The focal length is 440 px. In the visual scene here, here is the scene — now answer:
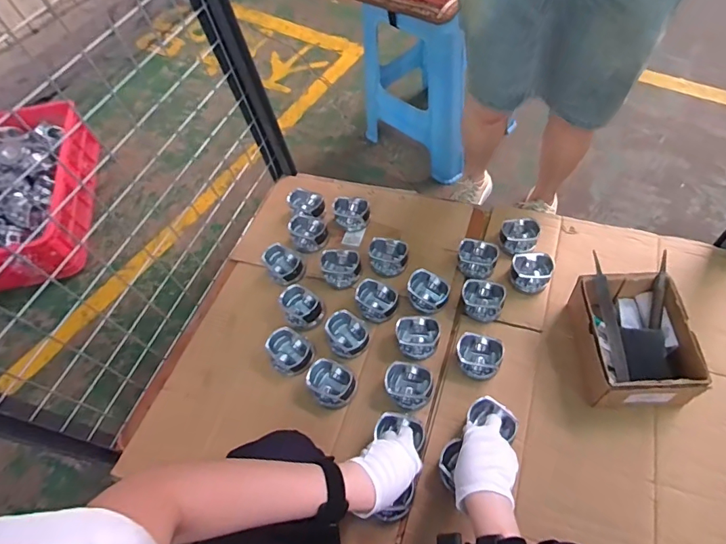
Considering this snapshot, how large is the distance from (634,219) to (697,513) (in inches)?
29.40

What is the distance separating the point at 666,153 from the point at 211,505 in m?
1.404

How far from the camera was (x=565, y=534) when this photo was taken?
583 millimetres

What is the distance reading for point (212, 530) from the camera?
0.431 metres

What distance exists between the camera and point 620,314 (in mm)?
699

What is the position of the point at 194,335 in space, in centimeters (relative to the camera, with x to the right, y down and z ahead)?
(-30.8, 11.9, 84.9)

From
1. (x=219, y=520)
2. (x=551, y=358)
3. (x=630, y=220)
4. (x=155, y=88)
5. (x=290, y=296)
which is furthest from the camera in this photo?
(x=155, y=88)

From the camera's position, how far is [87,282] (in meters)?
1.241

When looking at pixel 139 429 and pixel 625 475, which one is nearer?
pixel 625 475

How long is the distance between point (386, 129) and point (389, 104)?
179 mm

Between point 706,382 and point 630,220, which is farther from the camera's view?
point 630,220

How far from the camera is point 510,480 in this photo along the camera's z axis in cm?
52.8

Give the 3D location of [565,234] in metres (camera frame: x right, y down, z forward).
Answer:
(0.416, -0.077, 0.855)

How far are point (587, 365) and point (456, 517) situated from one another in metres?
0.319

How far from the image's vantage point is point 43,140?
4.528 ft

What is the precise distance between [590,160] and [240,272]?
1.011 meters

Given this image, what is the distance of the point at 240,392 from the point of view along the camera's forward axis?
0.764 metres

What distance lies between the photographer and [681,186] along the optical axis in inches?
43.76

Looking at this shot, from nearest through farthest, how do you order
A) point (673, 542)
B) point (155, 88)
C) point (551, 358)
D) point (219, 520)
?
point (219, 520)
point (673, 542)
point (551, 358)
point (155, 88)

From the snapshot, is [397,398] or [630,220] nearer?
[397,398]

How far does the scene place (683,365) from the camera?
2.039 feet

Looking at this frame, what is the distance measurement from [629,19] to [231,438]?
0.863 m

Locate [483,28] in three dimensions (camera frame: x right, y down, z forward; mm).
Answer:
(191, -384, 673)
